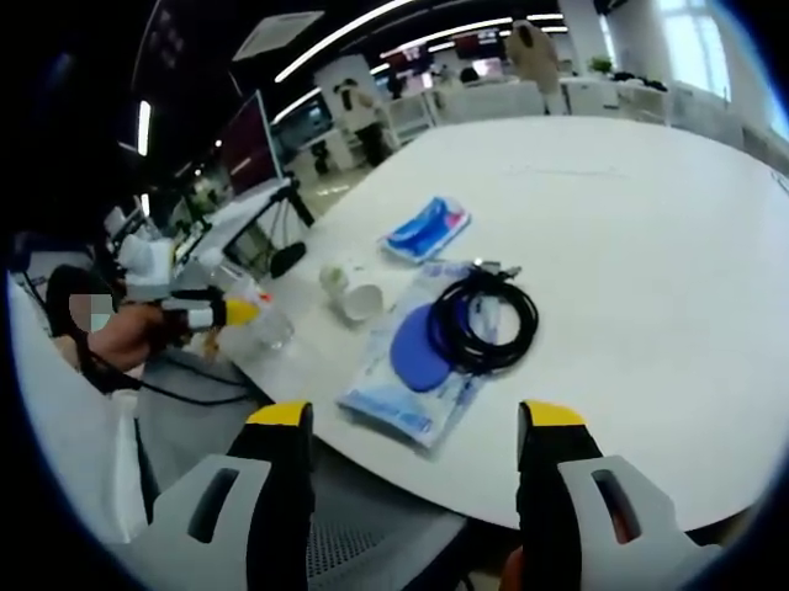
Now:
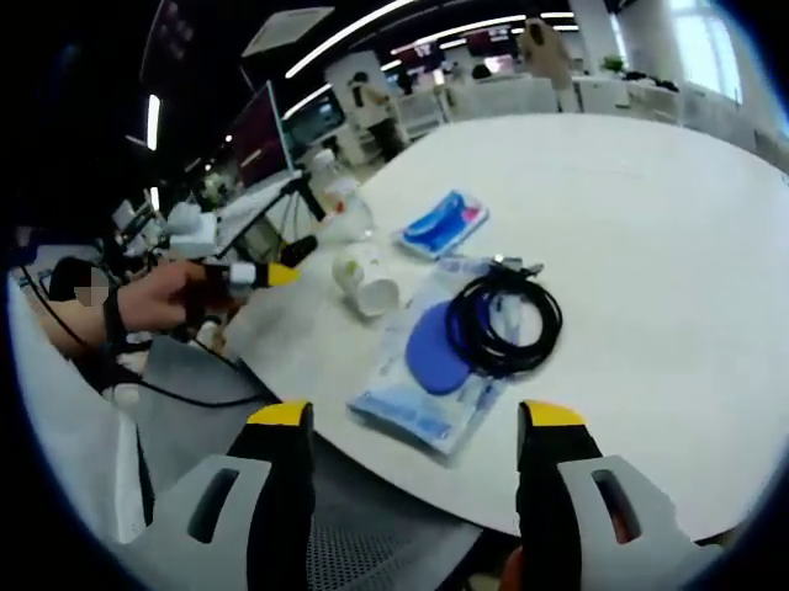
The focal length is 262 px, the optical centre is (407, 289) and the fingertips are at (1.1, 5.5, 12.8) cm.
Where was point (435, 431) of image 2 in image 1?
[418, 426]
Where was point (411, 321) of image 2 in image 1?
[394, 324]
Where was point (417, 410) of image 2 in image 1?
[400, 406]
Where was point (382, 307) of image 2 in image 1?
[367, 311]
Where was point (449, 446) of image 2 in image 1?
[430, 439]
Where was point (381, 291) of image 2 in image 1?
[365, 296]
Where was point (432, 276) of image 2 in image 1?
[414, 280]
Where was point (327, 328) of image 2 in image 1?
[315, 331]
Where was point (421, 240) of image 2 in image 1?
[405, 245]
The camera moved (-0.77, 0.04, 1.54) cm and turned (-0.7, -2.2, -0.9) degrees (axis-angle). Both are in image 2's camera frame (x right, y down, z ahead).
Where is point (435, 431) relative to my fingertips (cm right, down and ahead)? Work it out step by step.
Same point in image 1: (418, 426)
Lens distortion: too large to triangulate
Depth: about 18.1 cm
Right of the camera: about 2.2 cm
Down from the camera: about 11.1 cm
Offset = (right, down, depth) - fingertips = (2.2, 11.1, 18.1) - (1.1, 5.5, 12.8) = (1.1, 5.6, 5.3) cm
Would the fingertips close on that exact spot? no
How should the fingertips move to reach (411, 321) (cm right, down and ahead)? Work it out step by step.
Same point in image 1: (394, 324)
Lens distortion: small
With the camera's turn undone = (394, 324) rotated by (0.7, 2.2, 0.9) degrees = (404, 321)
Parallax in x = 404 - 411 = -7 px, too small to triangulate
Depth: about 27.8 cm
Right of the camera = (x - centre x) * depth / focal length = (411 - 407) * 27.8 / 262 = 0.4 cm
Down from the camera = (y - centre y) * depth / focal length = (321 - 289) * 27.8 / 262 = 3.4 cm
Offset = (right, down, depth) - fingertips = (0.4, 3.4, 27.8) - (1.1, 5.5, 12.8) = (-0.7, -2.1, 15.0) cm
Would the fingertips close on that exact spot? no
